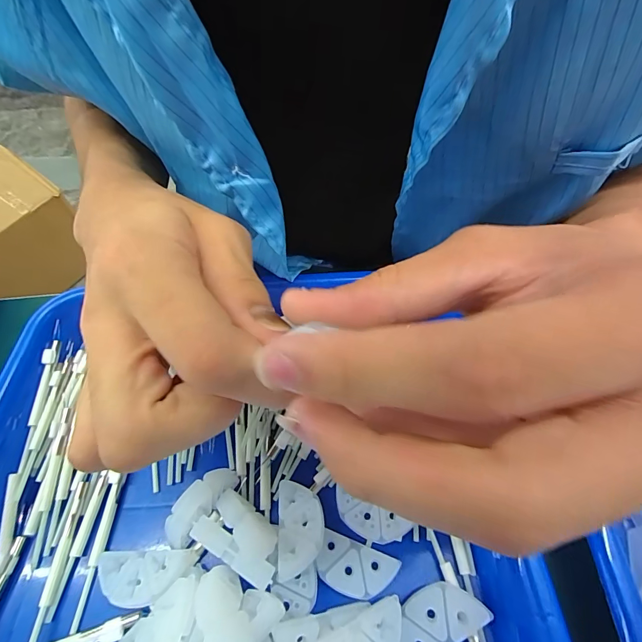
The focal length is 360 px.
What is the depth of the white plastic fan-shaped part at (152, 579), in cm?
15.1
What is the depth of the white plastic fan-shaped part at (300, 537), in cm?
15.7
